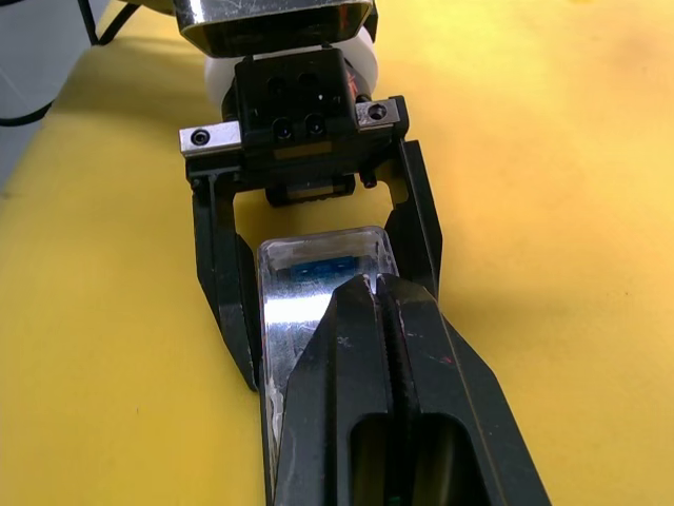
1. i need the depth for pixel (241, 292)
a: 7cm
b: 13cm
b: 13cm
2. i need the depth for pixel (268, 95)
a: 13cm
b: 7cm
a: 13cm
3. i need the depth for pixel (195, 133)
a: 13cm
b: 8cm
a: 13cm
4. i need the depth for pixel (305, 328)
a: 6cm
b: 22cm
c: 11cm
c: 11cm
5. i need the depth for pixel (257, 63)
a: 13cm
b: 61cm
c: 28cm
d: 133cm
a: 13cm
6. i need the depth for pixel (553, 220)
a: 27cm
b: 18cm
b: 18cm
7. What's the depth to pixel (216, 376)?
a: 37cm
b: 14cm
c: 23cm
b: 14cm
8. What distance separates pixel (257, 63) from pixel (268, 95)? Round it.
1cm
